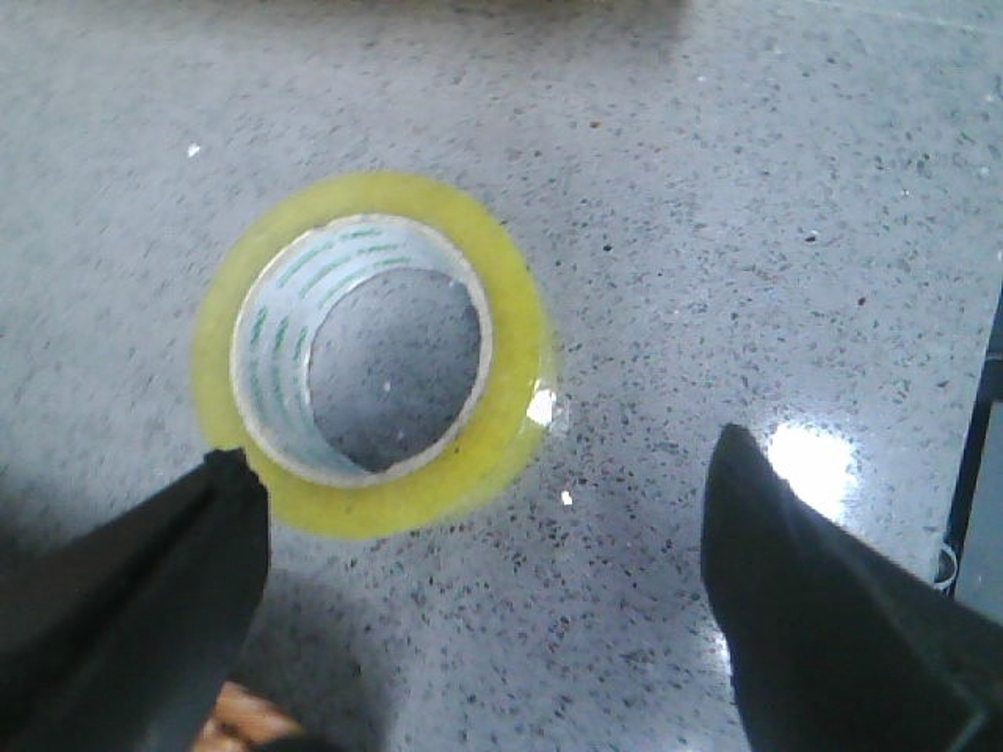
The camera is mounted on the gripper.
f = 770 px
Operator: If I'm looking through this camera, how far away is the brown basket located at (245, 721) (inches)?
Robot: 8
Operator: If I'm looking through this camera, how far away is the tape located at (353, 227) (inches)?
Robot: 10
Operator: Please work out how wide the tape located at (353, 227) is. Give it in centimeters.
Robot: 11
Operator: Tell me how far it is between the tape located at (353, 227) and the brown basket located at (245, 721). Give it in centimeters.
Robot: 14
